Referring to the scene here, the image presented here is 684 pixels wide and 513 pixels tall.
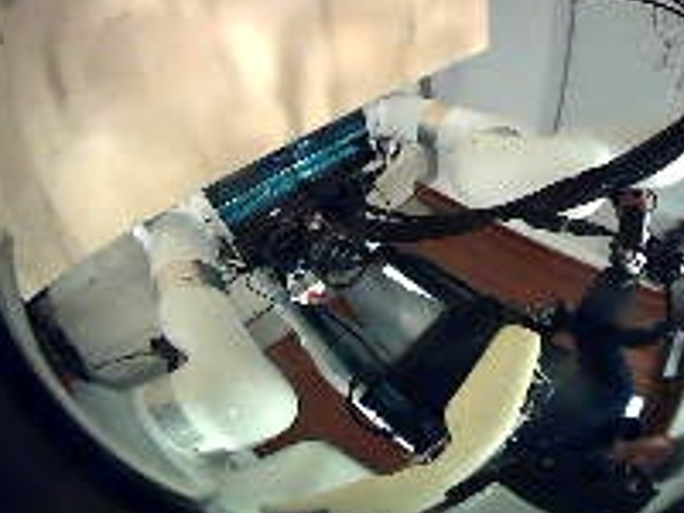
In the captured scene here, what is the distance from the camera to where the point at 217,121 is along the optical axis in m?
0.297

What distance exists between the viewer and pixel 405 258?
878 millimetres

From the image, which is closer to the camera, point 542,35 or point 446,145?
point 446,145

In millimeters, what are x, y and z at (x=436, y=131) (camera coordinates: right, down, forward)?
(145, -186, 359)

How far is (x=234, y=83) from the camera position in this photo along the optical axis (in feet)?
0.894

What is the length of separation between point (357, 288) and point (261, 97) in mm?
694

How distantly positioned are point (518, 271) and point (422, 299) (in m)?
0.894

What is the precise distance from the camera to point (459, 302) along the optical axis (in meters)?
0.765

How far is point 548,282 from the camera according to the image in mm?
1254

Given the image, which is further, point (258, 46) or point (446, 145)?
point (446, 145)

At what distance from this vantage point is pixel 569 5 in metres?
0.346

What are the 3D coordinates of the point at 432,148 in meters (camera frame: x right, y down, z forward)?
(0.146, -0.167, 0.386)

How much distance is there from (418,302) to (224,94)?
735 millimetres

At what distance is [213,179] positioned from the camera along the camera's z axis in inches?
13.76

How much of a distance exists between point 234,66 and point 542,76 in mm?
1115

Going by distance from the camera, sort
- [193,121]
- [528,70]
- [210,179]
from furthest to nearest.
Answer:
[528,70]
[210,179]
[193,121]

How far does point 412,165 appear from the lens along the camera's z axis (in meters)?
1.706

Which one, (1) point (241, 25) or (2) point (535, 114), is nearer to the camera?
(1) point (241, 25)

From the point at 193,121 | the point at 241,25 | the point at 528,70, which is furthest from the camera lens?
the point at 528,70

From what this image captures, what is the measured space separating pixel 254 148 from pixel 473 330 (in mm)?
652

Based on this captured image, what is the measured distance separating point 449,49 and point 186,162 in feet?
1.784

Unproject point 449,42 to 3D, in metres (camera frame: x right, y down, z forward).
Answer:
(0.216, -0.431, 0.381)

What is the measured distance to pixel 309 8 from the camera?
0.235 meters
